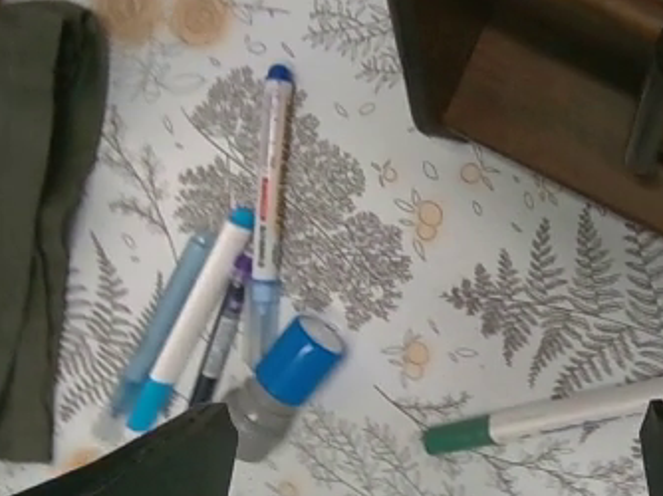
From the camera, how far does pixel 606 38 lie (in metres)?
0.189

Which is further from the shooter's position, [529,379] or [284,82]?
[284,82]

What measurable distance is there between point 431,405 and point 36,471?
0.738ft

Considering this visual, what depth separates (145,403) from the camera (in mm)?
383

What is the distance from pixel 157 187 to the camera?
0.386m

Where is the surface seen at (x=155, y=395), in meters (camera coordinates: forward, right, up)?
(0.382, -0.083, -0.071)

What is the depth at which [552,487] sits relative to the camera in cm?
30.8

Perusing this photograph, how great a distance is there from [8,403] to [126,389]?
0.072 metres

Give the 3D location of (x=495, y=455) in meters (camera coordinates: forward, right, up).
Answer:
(0.319, 0.069, -0.088)

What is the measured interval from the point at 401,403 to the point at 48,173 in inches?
7.81

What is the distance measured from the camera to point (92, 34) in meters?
0.385

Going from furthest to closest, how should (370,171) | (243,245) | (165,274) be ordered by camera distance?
(165,274)
(243,245)
(370,171)

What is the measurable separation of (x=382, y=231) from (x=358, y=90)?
6.1 cm

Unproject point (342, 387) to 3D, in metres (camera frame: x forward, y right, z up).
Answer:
(0.348, 0.005, -0.063)

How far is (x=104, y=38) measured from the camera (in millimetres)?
392

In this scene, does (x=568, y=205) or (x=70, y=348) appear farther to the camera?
(x=70, y=348)

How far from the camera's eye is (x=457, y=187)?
1.061ft

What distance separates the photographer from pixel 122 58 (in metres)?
0.392

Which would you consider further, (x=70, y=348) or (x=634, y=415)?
(x=70, y=348)

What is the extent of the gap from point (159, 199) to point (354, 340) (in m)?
0.117

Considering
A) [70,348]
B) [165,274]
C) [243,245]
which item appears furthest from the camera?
[70,348]

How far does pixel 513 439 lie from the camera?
1.012 ft

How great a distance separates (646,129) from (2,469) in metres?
0.382
